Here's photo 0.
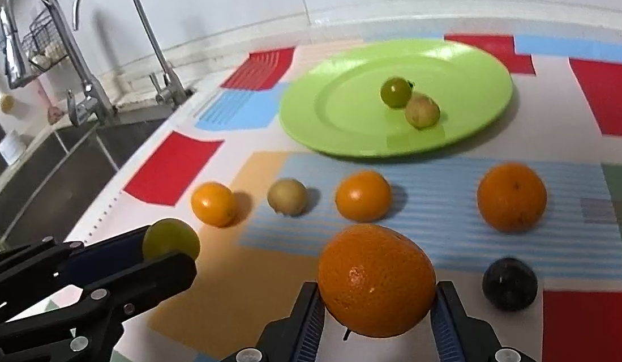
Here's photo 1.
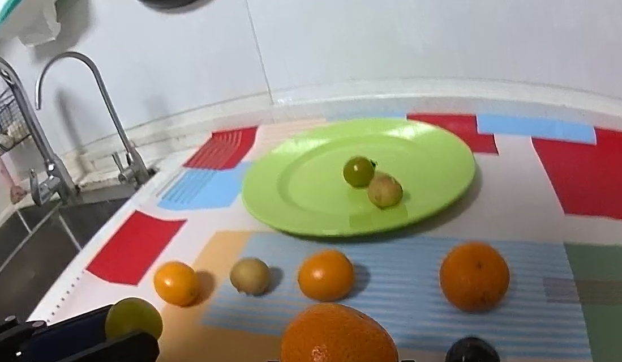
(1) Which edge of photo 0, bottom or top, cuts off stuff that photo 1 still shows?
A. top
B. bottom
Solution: A. top
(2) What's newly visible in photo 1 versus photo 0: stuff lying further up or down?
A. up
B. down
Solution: A. up
